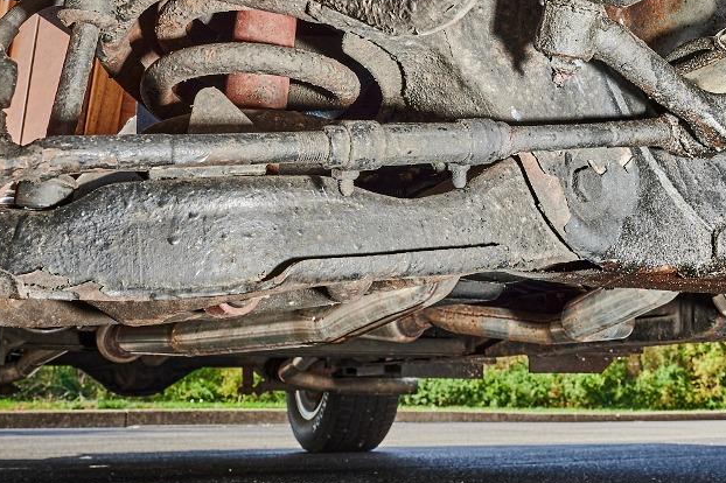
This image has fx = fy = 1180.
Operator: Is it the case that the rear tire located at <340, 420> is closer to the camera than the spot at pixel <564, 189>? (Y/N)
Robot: N
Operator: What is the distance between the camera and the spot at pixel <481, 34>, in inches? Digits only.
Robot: 44.4
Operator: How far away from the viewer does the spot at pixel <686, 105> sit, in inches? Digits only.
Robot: 42.4
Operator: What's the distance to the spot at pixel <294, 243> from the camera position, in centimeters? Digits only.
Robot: 103.5
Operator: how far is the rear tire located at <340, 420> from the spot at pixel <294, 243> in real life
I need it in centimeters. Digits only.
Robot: 169.7
